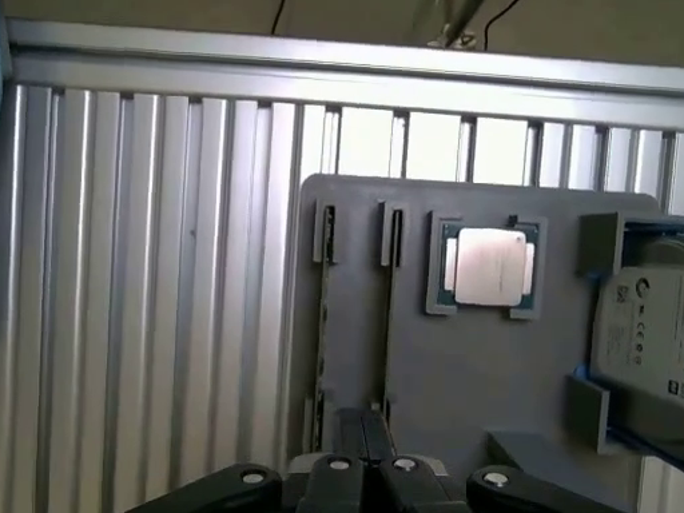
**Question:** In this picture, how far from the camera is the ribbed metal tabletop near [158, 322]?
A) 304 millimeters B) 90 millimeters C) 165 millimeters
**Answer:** A

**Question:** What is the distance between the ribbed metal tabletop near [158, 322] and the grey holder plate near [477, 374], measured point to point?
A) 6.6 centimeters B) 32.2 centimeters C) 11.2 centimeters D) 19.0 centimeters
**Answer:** D

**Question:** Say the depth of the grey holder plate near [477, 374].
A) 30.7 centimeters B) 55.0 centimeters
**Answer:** A

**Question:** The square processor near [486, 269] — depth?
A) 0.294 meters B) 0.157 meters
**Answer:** A

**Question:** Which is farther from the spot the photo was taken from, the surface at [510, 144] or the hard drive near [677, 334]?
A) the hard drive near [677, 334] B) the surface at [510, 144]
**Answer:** B

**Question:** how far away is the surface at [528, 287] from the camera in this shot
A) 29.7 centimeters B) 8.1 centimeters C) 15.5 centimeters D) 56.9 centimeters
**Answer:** A

